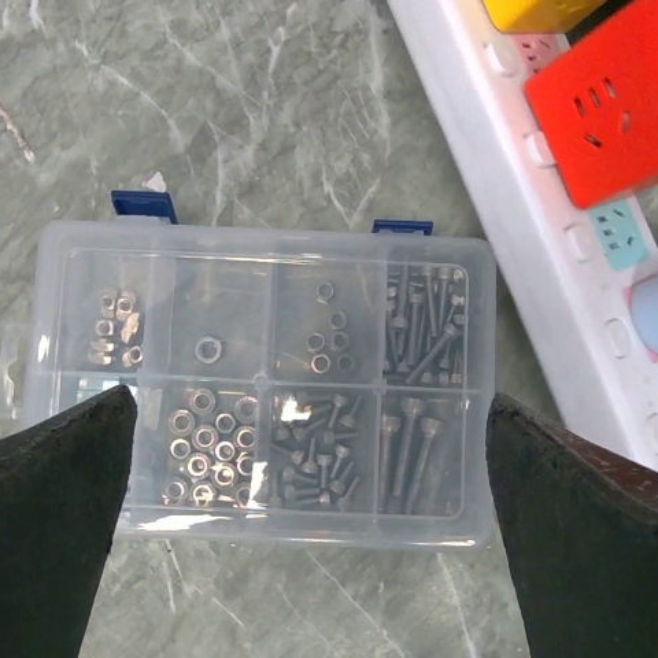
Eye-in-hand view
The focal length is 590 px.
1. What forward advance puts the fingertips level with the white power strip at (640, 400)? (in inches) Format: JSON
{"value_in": 1.7}
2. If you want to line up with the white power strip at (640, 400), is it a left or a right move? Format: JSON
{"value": "right"}
